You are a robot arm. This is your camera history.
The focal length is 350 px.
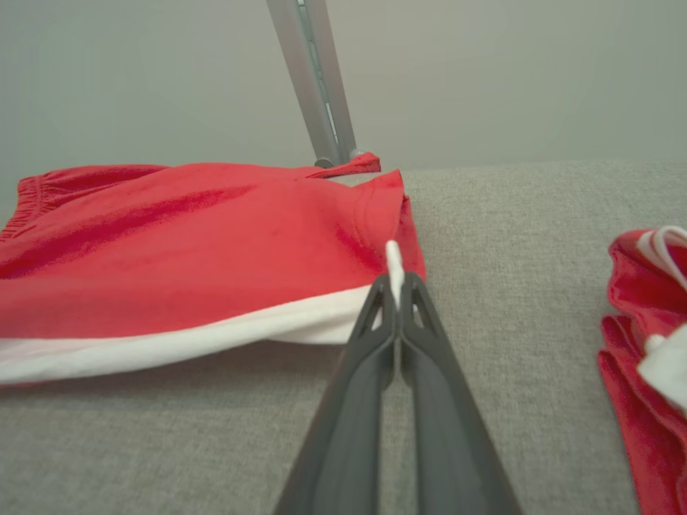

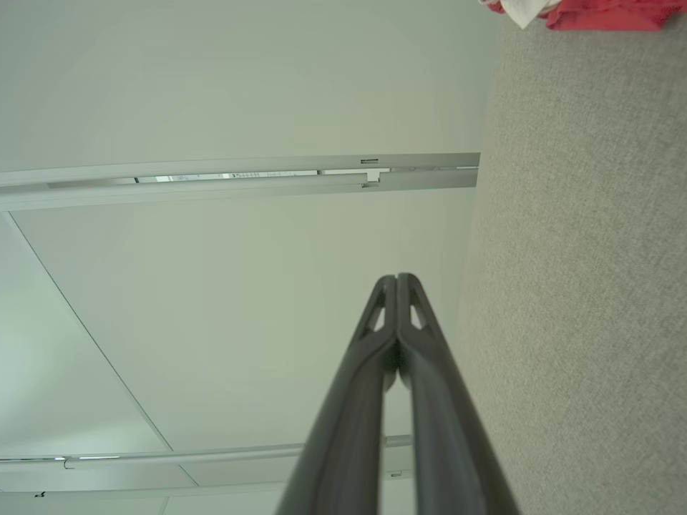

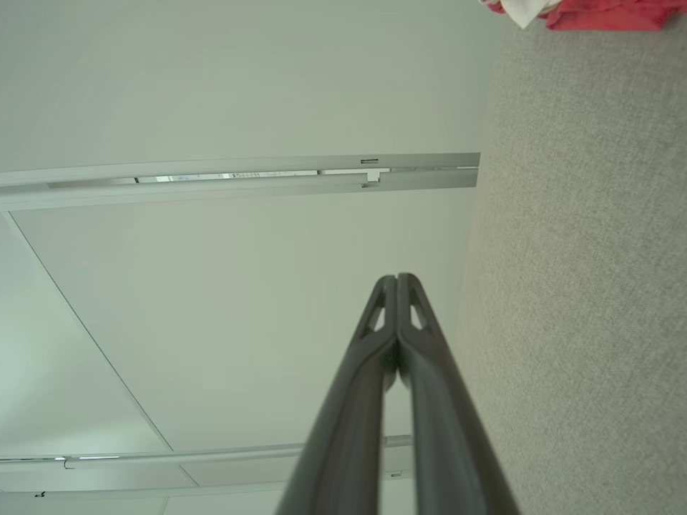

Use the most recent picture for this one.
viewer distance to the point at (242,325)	82 cm.
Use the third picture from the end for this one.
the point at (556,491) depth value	9 cm.
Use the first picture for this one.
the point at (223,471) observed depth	12 cm.
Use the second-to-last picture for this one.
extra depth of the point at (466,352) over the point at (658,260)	30 cm.
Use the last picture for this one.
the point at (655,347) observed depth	14 cm.
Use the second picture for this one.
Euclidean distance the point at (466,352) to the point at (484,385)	7 cm.
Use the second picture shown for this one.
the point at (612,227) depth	16 cm.
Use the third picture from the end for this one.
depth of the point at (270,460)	12 cm.
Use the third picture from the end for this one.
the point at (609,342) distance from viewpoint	12 cm.
